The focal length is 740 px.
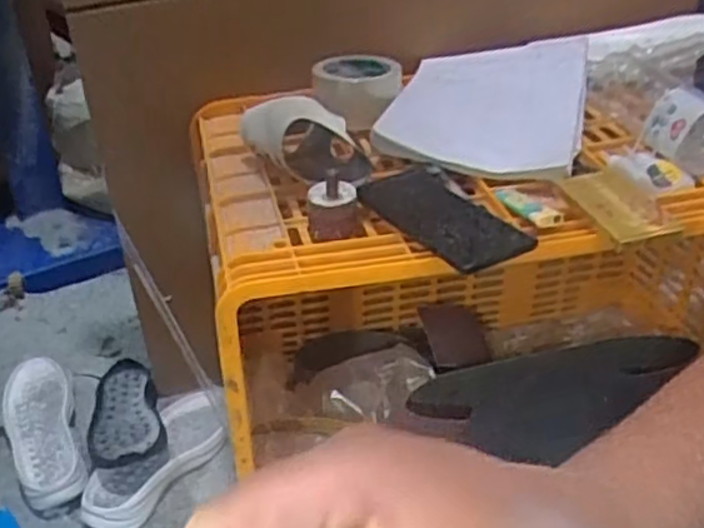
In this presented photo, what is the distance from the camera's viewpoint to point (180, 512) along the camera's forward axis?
3.233 feet

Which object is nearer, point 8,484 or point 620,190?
point 620,190

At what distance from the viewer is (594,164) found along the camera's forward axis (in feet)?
2.527

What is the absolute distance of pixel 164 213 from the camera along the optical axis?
99.9cm

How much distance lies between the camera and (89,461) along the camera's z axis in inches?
40.37

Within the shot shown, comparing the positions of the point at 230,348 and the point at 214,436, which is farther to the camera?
the point at 214,436

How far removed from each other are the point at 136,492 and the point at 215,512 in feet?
2.800

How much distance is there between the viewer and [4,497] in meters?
0.996

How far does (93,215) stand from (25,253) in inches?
6.71

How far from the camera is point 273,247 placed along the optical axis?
2.142ft

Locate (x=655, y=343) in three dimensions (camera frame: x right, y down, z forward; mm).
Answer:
(395, 106, 1040)

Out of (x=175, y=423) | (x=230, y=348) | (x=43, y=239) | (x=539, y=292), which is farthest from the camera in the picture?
(x=43, y=239)

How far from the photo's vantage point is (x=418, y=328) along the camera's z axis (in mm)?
1183

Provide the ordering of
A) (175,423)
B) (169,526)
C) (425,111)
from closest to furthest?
1. (425,111)
2. (169,526)
3. (175,423)

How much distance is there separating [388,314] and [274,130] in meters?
0.445

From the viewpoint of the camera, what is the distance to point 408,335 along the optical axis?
46.34 inches

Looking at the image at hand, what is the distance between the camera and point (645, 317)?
121.1cm

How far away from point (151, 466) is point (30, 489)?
0.166 metres

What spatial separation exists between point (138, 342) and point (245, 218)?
601mm

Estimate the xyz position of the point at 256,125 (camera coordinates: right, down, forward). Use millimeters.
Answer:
(-101, -146, 786)

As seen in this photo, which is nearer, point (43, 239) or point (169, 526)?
point (169, 526)

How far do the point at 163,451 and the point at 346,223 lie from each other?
518 millimetres

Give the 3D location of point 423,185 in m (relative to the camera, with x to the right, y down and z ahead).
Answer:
(0.064, -0.071, 0.702)
